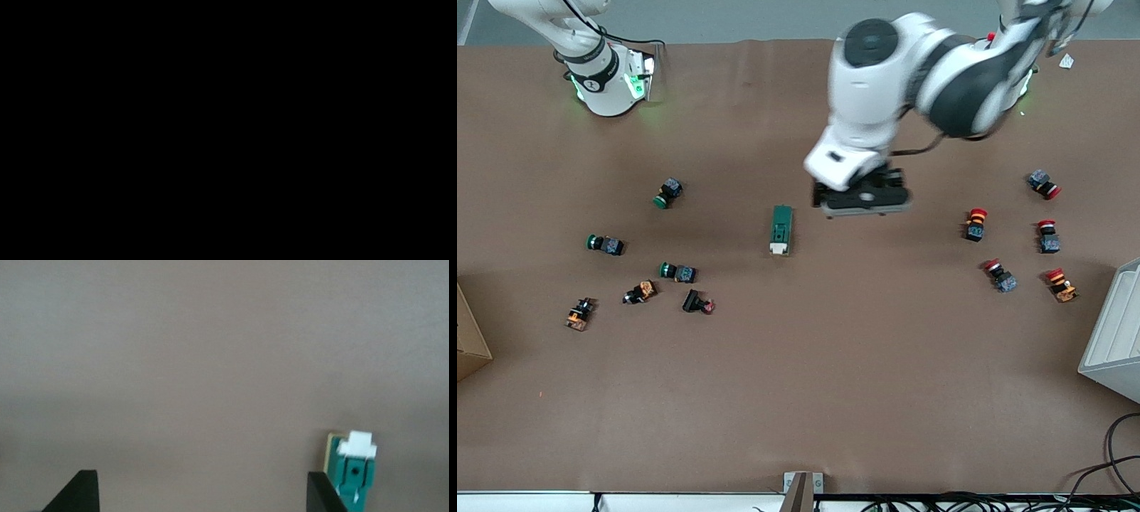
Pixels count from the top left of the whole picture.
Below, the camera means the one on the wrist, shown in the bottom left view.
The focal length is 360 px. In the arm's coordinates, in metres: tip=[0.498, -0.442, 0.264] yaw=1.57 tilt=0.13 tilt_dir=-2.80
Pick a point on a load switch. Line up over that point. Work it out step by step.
Load switch: at (352, 468)
Going straight down, the gripper lands at: (226, 415)
Offset right in the picture ≈ 0.138 m
Offset up in the picture ≈ -0.054 m
Picture right, in the arm's axes = (cos(yaw), sin(yaw)) = (cos(1.57), sin(1.57)) = (0.001, 1.000)
Picture up, in the arm's axes = (-sin(yaw), cos(yaw)) = (-1.000, 0.001)
Move = offset right × picture right + offset up × picture up = 0.138 × (0.001, 1.000) + (-0.054) × (-1.000, 0.001) = (0.054, 0.138) m
Goal = tip + move = (0.498, -0.442) + (0.054, 0.138) = (0.552, -0.304) m
Distance to move = √(0.054² + 0.138²) = 0.148 m
Lined up to begin with (within 0.02 m)? 0.148 ≥ 0.02, so no
